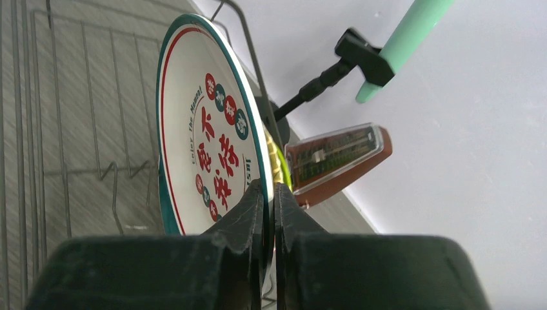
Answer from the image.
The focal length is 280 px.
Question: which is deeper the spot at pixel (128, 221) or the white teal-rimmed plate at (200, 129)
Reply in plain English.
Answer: The spot at pixel (128, 221) is further.

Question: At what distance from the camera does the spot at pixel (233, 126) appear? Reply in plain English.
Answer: 7 inches from the camera.

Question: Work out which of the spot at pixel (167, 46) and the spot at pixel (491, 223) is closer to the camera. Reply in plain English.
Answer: It looks like the spot at pixel (167, 46) is nearer.

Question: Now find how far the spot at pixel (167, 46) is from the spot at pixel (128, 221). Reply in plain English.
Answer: Straight line: 8 inches.

